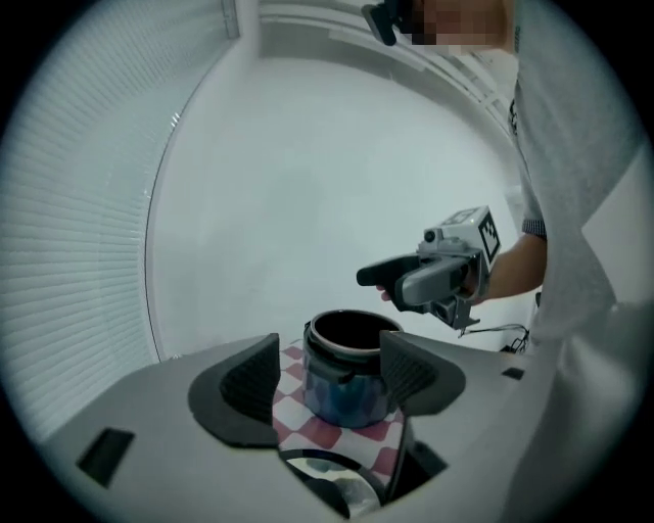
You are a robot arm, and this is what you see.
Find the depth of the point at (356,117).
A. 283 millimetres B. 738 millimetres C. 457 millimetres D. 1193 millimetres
B
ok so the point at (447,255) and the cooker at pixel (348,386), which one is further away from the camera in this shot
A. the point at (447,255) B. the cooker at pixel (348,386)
B
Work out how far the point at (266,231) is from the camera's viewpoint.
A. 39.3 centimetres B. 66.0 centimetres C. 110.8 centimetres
B
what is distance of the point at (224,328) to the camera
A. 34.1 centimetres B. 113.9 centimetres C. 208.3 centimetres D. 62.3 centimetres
D
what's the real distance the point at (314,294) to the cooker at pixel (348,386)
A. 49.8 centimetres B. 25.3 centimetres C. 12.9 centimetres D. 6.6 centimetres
A
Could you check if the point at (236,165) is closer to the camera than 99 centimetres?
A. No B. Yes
B
